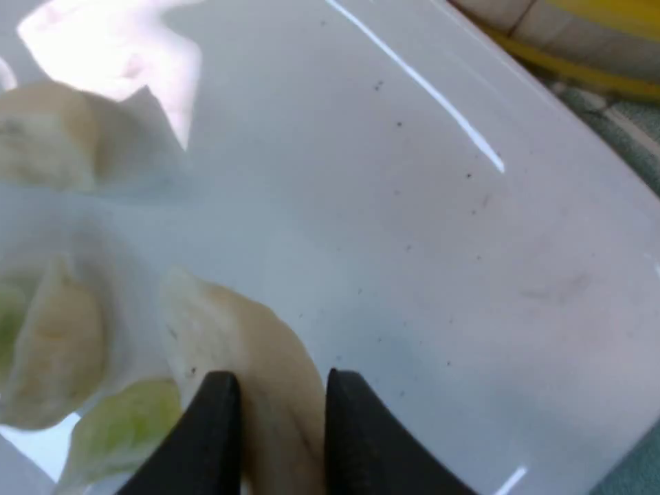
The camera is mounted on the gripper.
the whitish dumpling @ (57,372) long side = 0.052 metres
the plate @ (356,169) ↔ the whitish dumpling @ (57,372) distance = 0.111 metres
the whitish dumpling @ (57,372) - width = 0.029 metres
